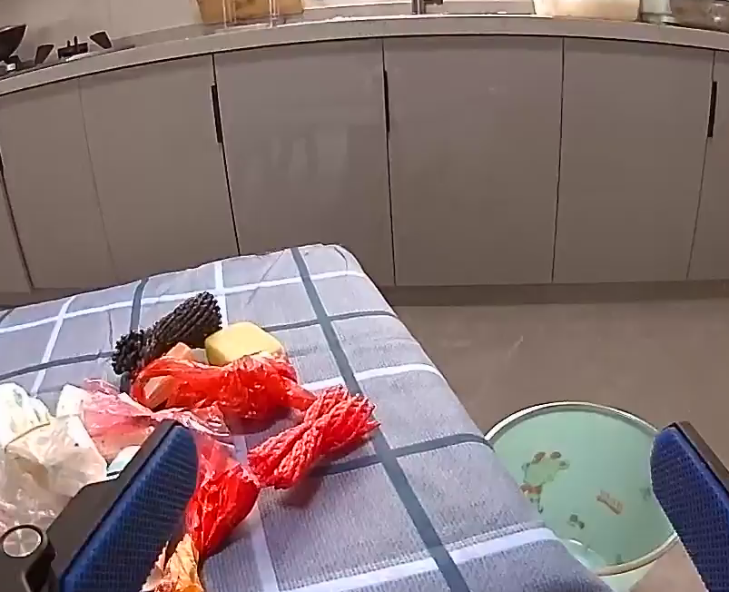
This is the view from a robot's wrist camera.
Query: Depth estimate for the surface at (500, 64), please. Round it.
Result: Close to 1.20 meters.
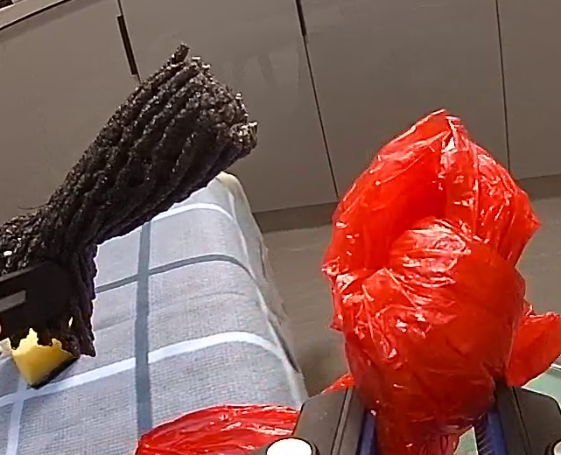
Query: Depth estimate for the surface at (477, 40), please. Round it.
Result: Close to 1.06 meters.
